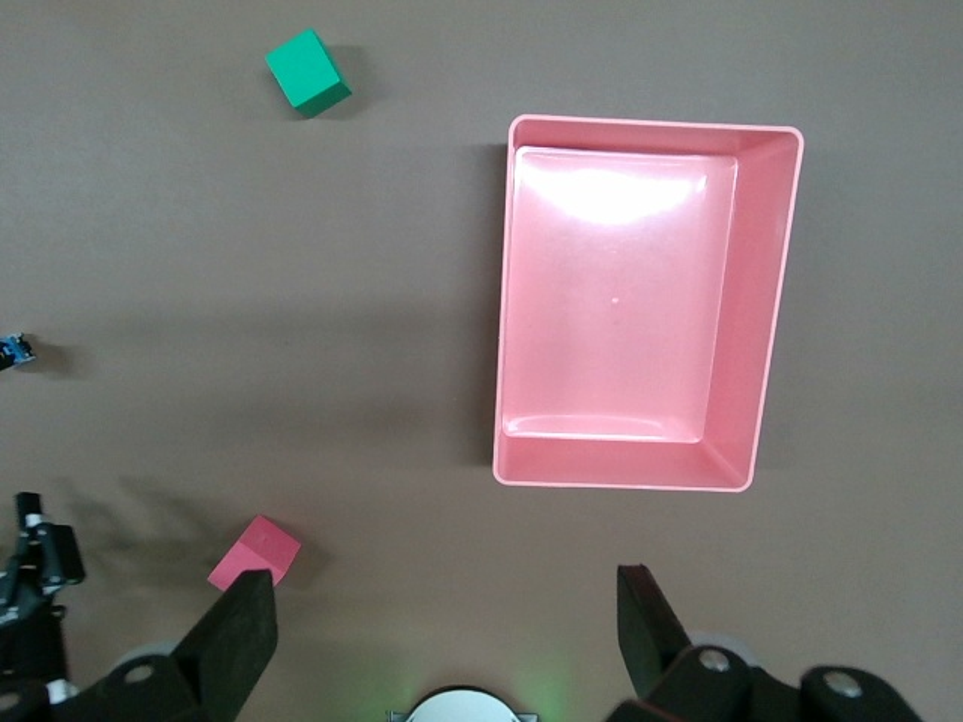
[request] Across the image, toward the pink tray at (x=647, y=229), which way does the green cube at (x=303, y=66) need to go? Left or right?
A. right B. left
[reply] A. right
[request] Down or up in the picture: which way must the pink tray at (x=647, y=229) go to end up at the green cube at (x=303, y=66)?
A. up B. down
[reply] A. up
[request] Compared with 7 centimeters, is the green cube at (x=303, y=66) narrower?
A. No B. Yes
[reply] B. Yes
